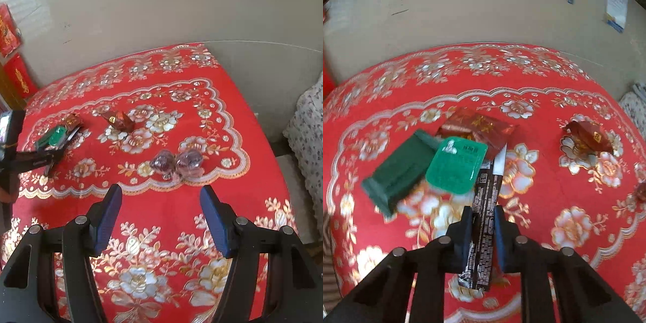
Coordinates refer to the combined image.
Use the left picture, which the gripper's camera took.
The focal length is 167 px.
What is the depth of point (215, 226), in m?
0.09
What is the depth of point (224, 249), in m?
0.07
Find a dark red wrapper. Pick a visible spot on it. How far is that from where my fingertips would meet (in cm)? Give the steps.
Where the fingertips would meet: at (161, 194), depth ~ 12.9 cm
Dark red wrapper: at (120, 121), depth ~ 29.9 cm
Forward = object depth - fingertip depth = 29.9 - 12.9 = 17.0 cm
Right of the fingertips ~ -7.5 cm
Down from the fingertips ~ -8.8 cm
Straight-line distance = sqrt(forward**2 + right**2 + down**2) = sqrt(17.0**2 + (-7.5)**2 + (-8.8)**2) = 20.6 cm
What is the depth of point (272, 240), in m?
0.06
